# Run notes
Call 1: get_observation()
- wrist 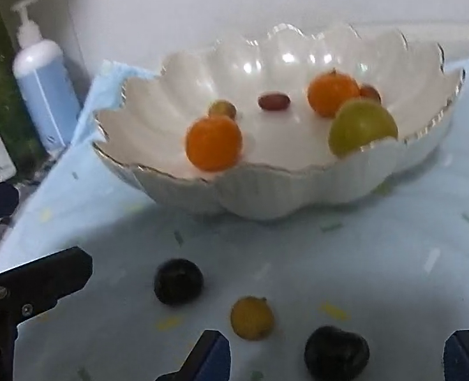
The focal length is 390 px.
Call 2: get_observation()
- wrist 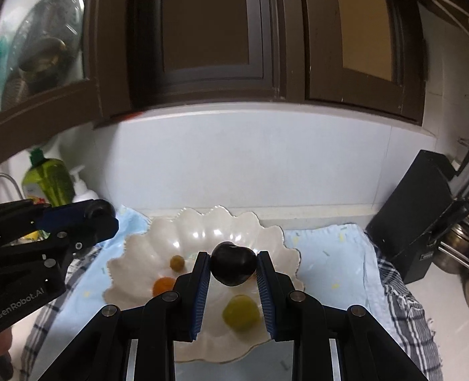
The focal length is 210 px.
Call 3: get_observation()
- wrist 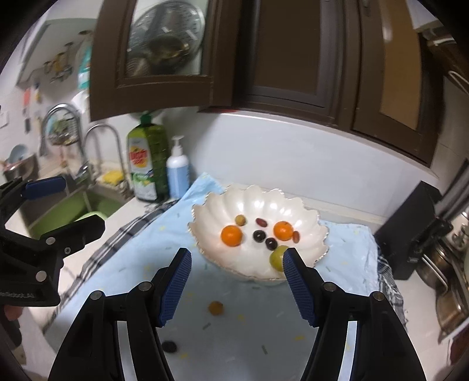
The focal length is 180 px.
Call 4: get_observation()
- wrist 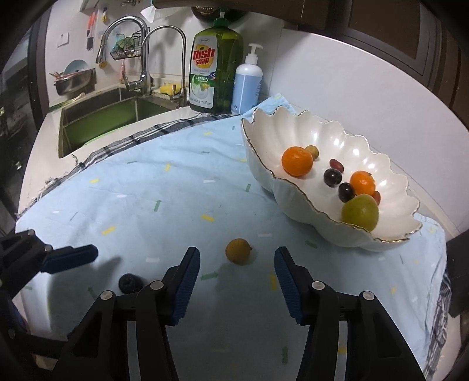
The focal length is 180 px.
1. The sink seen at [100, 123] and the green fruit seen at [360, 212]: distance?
32.1 inches
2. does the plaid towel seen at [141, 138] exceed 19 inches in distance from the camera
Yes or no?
No
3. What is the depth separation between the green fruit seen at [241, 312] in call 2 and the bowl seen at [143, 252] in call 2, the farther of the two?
4.1 inches
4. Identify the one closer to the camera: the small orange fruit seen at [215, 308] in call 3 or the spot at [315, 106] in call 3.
The small orange fruit seen at [215, 308] in call 3
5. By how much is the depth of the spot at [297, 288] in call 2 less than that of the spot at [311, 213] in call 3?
6.8 inches
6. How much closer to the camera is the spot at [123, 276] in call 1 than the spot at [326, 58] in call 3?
4.7 inches
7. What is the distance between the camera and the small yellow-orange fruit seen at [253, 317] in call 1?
7.2 inches
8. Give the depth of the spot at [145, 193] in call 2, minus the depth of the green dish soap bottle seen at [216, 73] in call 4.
2.8 inches
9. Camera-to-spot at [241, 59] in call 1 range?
16.0 inches
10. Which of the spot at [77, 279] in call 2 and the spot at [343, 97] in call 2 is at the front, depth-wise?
The spot at [77, 279] in call 2
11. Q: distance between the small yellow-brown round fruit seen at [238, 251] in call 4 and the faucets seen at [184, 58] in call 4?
19.4 inches
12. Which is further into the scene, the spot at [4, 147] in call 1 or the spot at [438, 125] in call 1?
The spot at [4, 147] in call 1
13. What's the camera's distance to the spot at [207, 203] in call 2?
15.8 inches
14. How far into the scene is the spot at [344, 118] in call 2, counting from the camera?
12.4 inches
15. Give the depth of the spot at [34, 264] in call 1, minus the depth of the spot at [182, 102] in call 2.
-9.5 inches
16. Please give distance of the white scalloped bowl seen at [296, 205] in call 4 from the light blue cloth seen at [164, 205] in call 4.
5.4 inches
